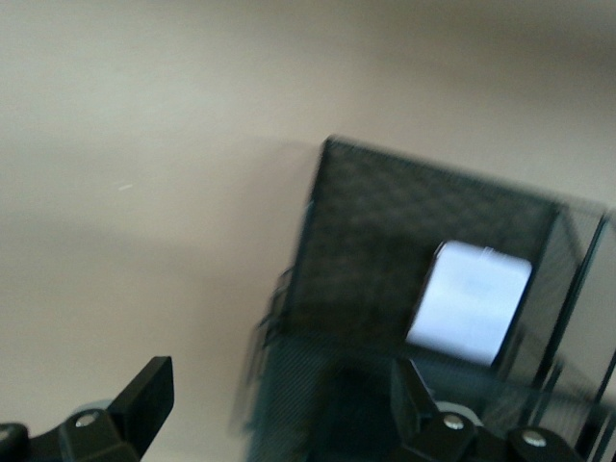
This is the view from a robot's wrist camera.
Q: Which one's nearer, pixel column 335, row 398 or pixel column 449, row 343?
A: Pixel column 335, row 398.
Q: distance from camera to pixel column 131, row 197 in centimeters? Roughly is fine. Say it as you would aloud.
A: Thirty-seven centimetres.
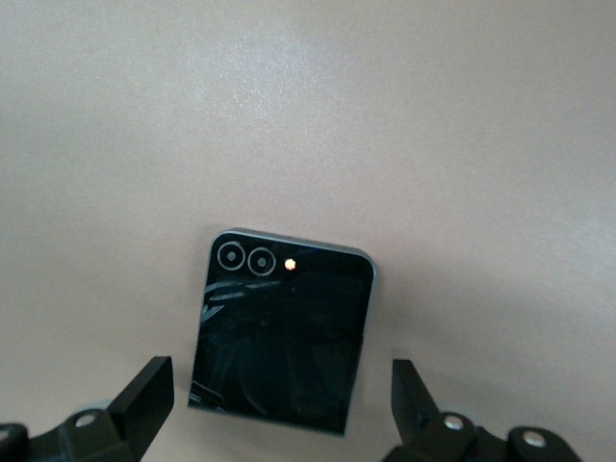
Q: Which one's nearer, pixel column 480, row 439 or pixel column 517, row 75?
A: Pixel column 480, row 439.
Q: distance from camera to pixel column 475, row 267 in centimeters? Roughly is fine. Say it as you would aloud.
A: Seventeen centimetres.
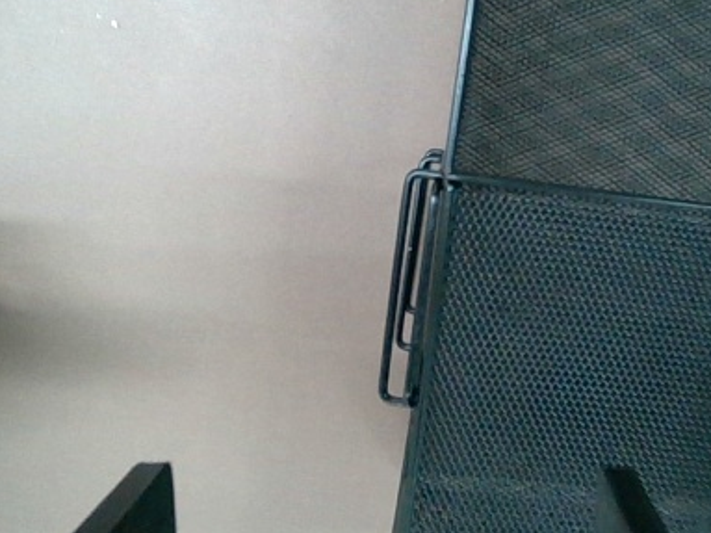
Q: distance from camera to pixel column 69, row 465 in centimeters? Roughly is fine. Say it as you would aloud.
A: Forty-five centimetres.
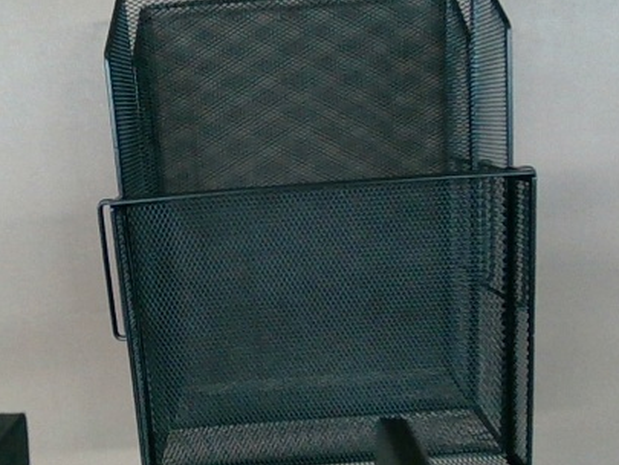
Q: distance from camera to pixel column 266, row 115 in centimeters? Roughly is fine. Say it as you would aloud.
A: Forty-eight centimetres.
